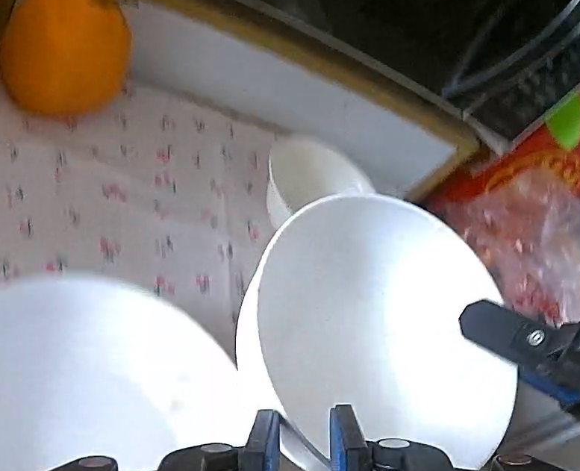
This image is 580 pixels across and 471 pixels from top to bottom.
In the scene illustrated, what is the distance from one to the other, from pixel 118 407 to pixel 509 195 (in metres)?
0.62

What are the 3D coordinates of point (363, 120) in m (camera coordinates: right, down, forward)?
(0.070, -0.112, 0.530)

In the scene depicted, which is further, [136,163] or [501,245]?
[501,245]

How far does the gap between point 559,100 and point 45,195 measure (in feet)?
1.45

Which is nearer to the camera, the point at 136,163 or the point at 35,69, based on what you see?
the point at 35,69

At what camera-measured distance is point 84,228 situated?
1.071 feet

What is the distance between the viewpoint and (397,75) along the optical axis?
44.1 centimetres

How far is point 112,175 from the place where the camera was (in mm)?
363

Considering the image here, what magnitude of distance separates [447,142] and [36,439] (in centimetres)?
48.4

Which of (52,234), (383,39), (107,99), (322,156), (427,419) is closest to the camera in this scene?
(427,419)

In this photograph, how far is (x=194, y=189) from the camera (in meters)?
0.40

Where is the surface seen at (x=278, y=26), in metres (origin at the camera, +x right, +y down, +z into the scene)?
(-0.011, -0.181, 0.457)

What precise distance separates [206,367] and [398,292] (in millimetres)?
111

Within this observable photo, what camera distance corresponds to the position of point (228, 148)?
45.4 centimetres

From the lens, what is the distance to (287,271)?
197 mm

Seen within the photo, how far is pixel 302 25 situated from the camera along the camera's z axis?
396mm

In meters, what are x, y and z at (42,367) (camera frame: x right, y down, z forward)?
(-0.123, 0.063, 0.250)

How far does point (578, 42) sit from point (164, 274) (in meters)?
0.39

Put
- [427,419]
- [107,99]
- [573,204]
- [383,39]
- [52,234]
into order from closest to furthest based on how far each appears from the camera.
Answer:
[427,419] < [52,234] < [107,99] < [383,39] < [573,204]

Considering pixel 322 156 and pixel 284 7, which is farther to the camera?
pixel 322 156

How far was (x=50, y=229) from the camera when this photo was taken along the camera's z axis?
311mm

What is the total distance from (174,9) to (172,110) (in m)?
0.08

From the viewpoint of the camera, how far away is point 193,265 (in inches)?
14.21
